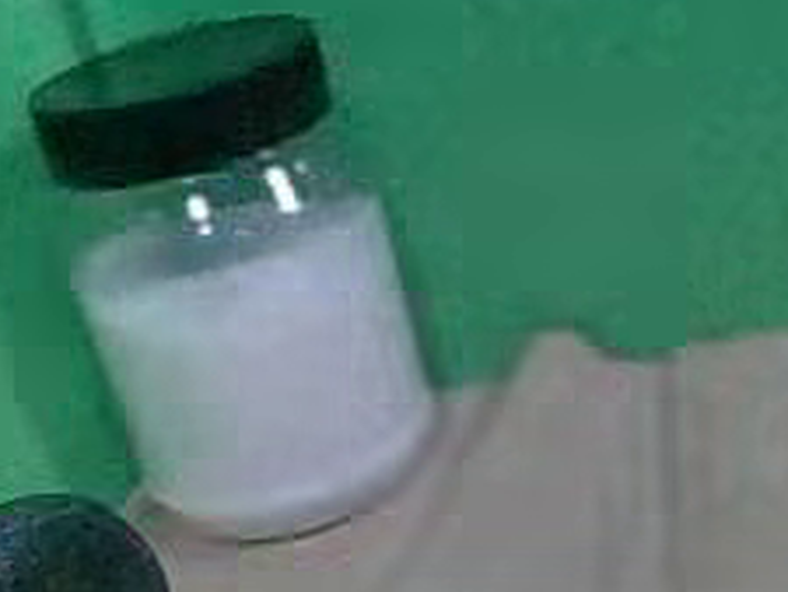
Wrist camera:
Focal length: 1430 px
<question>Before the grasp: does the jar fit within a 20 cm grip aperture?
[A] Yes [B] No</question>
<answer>A</answer>
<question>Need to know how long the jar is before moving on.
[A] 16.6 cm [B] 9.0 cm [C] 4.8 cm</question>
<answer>A</answer>
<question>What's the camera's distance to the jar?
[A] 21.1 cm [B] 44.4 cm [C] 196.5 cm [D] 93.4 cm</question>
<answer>B</answer>
